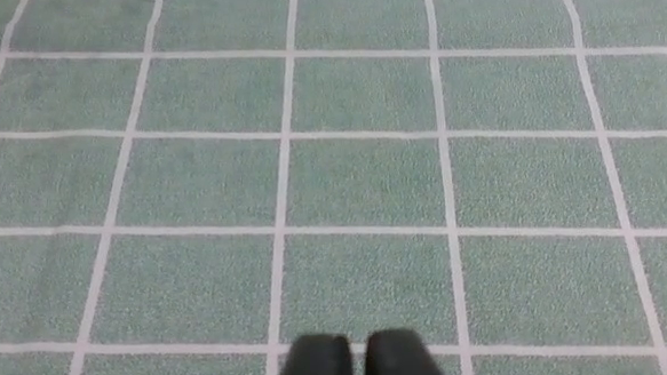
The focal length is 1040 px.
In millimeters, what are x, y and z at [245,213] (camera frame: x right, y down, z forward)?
(-26, 7, 300)

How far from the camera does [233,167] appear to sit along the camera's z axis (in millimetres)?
314

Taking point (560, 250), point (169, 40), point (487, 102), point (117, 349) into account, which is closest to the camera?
point (117, 349)

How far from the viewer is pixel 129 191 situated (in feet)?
1.005

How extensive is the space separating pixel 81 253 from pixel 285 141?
0.072m

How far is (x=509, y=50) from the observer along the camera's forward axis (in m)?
0.352

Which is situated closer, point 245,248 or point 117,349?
point 117,349

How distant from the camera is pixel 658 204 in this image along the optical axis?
30.2cm

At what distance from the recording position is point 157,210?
30.1cm

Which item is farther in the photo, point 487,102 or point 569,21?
point 569,21

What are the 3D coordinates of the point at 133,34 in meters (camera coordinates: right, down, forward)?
(-0.070, -0.054, 0.361)

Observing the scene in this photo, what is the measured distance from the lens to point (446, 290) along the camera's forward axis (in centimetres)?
28.0

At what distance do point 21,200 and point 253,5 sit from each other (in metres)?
0.116

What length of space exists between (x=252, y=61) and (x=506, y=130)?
8.9 centimetres

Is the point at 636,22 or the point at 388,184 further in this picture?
the point at 636,22

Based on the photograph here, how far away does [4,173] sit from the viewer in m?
0.313

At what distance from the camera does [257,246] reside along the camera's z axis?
0.292 meters

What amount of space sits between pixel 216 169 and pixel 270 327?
61 mm

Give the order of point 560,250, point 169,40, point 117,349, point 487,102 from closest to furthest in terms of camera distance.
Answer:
point 117,349 → point 560,250 → point 487,102 → point 169,40

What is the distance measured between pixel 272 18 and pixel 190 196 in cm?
9.0

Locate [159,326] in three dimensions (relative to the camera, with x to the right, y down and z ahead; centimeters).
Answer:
(-4.6, 3.6, 27.3)

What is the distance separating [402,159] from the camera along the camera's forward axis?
0.316 meters
